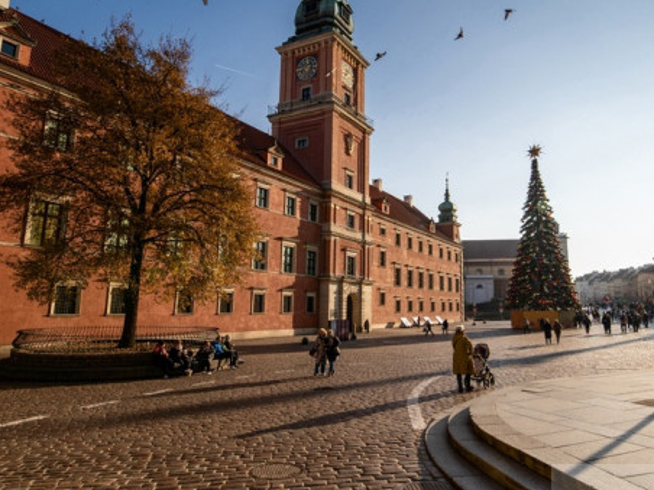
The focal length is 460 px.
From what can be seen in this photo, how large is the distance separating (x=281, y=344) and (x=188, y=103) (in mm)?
15130

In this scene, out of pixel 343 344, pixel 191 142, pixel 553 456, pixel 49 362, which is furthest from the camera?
pixel 343 344

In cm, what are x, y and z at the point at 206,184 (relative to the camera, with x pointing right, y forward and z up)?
(-442, 1751, 229)

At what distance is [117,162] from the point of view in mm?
16859

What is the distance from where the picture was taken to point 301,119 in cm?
3964

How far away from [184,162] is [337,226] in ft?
68.9

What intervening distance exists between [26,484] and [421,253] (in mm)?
49146

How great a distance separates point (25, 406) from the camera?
10.5 m

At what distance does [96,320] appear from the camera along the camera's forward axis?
23022 mm

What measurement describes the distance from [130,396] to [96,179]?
342 inches

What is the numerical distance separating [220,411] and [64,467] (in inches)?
144

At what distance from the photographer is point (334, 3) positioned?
40.3 meters

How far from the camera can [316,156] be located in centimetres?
3855

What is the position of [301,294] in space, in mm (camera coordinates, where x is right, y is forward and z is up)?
(-1754, 34933, -3701)

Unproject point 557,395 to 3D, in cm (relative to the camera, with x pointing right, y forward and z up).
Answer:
(471, 889, -305)

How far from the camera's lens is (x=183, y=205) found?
701 inches

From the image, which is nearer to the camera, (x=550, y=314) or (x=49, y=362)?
(x=49, y=362)

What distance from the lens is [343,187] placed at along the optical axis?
128 ft

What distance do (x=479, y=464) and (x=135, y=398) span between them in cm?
882

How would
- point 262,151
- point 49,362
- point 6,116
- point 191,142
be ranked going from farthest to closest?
point 262,151 > point 6,116 > point 191,142 > point 49,362

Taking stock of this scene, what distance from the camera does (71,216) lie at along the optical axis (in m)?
17.3

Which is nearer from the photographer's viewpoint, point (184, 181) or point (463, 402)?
point (463, 402)

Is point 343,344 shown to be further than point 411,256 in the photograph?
No
